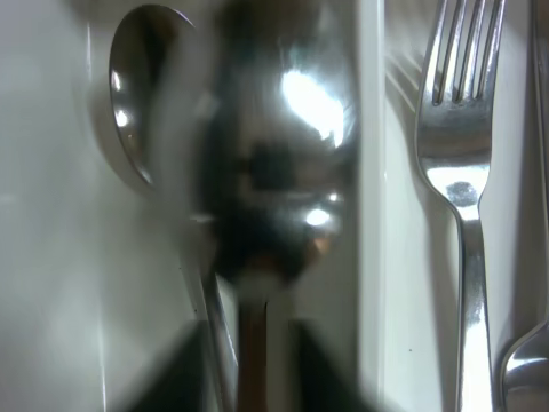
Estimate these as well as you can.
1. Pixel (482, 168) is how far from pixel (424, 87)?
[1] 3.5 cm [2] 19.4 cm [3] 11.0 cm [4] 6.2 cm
1
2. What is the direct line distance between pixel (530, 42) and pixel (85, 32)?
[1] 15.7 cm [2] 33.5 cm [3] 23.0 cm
1
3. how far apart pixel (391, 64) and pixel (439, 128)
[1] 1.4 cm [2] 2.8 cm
2
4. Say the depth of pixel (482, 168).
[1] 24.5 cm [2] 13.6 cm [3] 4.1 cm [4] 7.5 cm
2
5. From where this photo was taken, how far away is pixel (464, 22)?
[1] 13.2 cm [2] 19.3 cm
1
